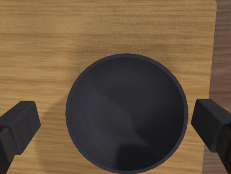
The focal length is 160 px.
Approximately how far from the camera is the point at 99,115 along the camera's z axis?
0.499 feet

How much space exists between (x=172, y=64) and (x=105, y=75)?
64 mm

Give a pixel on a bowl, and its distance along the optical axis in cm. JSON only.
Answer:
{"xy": [126, 113], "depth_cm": 15.1}

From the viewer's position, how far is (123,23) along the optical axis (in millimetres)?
148

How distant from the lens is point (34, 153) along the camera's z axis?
0.163 meters

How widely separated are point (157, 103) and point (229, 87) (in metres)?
0.071

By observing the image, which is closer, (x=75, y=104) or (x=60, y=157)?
(x=75, y=104)

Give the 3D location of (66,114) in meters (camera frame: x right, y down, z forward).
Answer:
(-0.040, 0.022, 0.127)

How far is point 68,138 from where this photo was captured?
0.160 m

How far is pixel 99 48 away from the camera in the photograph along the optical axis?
0.151m

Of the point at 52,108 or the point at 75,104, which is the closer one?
the point at 75,104

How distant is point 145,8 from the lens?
14.6 centimetres

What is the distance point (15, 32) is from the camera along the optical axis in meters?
0.154

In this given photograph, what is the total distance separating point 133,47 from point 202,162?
0.131 metres

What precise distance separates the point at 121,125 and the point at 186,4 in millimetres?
127

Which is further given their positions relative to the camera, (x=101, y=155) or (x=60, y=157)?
(x=60, y=157)

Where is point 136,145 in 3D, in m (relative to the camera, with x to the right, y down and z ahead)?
(0.020, 0.054, 0.147)

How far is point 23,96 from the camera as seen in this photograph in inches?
6.26
